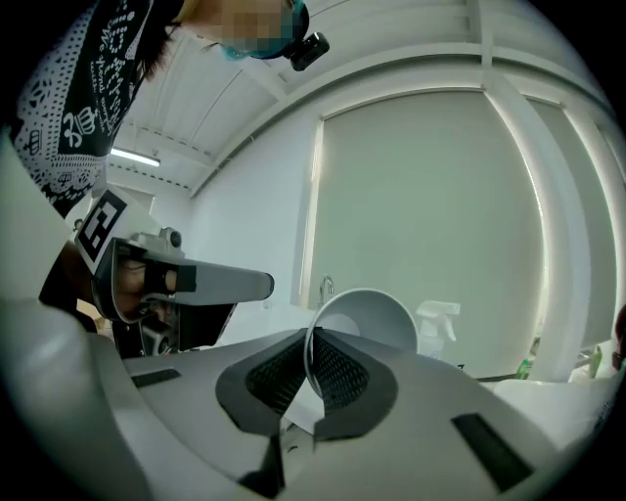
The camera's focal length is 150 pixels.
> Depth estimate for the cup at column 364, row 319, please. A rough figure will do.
12 centimetres
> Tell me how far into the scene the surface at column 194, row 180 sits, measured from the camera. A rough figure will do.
277 centimetres
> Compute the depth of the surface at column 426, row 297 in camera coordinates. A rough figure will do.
65 centimetres
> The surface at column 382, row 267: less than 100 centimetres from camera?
yes
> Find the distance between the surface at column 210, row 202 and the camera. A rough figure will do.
230 centimetres
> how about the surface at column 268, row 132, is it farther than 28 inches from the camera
yes
